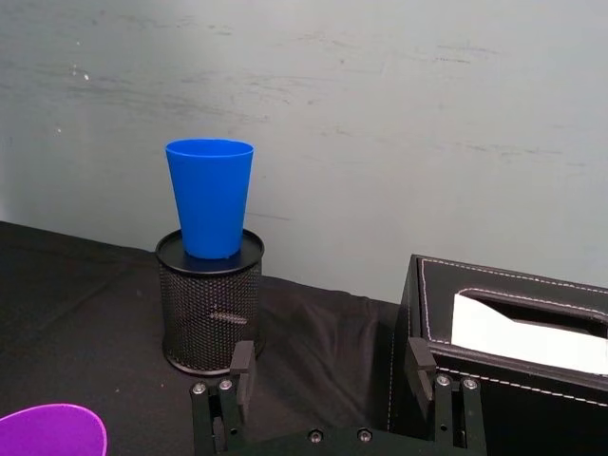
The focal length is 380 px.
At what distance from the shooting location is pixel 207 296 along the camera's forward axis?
0.266 m

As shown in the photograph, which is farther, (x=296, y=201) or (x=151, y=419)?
(x=296, y=201)

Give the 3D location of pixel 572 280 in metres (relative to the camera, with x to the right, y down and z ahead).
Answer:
(0.488, 0.095, 0.672)

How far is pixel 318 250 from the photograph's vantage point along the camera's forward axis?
0.764 metres

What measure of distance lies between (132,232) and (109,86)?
1.029ft

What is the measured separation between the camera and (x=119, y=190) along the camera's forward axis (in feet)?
2.684

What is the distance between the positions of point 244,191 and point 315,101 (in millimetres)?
433

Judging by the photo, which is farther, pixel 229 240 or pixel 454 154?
pixel 454 154

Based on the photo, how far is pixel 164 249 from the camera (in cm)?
28.9

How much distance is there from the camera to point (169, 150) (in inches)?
9.90

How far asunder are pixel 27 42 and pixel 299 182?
60.8 cm

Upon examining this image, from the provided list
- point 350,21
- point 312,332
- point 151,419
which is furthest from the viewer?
point 350,21

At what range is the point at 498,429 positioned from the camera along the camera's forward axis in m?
0.214

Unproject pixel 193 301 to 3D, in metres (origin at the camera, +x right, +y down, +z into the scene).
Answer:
(-0.079, 0.053, 0.269)

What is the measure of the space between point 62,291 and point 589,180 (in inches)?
30.06

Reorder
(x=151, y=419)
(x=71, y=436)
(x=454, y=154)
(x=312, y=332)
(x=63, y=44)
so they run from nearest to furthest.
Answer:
(x=71, y=436)
(x=151, y=419)
(x=312, y=332)
(x=454, y=154)
(x=63, y=44)

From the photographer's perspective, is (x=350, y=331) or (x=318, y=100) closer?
(x=350, y=331)

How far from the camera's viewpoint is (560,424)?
0.666ft

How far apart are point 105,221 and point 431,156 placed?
0.720 meters

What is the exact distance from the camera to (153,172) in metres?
0.779

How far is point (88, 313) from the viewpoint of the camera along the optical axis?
0.356 meters

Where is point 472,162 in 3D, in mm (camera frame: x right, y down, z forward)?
(287, -112, 633)

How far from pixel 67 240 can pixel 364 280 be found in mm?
525
